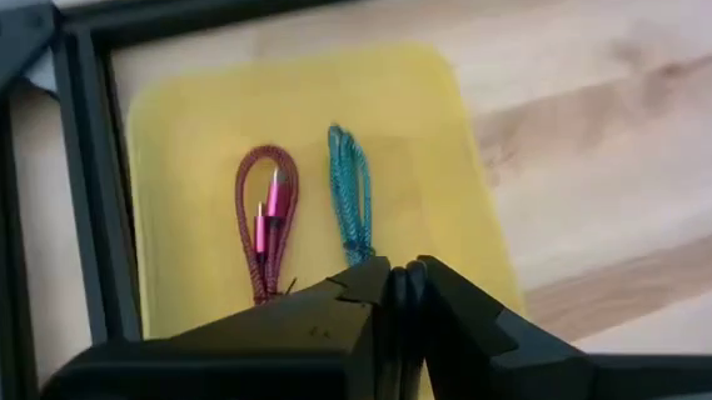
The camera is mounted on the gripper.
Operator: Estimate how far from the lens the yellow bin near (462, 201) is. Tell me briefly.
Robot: It's 0.224 m away.
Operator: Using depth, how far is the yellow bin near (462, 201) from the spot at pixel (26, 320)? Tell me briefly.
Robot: About 0.224 m.
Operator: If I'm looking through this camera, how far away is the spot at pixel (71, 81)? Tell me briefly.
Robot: About 0.213 m from the camera.
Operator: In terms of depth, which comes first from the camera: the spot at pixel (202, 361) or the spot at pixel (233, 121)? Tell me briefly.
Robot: The spot at pixel (202, 361).
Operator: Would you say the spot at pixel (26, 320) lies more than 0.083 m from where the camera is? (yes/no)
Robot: Yes
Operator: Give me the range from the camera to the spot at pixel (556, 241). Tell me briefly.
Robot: Maybe 0.220 m.
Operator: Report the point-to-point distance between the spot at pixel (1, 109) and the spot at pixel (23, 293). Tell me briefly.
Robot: Estimated: 0.100 m.
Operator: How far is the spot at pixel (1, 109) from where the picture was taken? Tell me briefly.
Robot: The camera is 0.218 m from the spot at pixel (1, 109).
